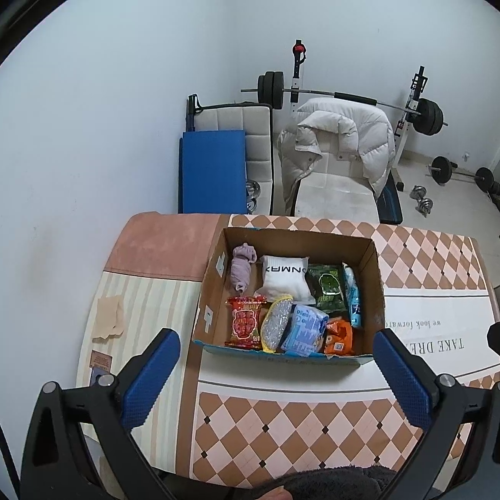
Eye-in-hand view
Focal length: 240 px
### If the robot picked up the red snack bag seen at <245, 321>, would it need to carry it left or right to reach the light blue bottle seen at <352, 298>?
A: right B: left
A

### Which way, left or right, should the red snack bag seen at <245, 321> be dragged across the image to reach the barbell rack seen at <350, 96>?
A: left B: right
B

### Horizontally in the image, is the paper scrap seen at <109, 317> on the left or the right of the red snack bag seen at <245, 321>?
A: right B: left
B

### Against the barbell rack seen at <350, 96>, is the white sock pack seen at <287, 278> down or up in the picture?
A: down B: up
A

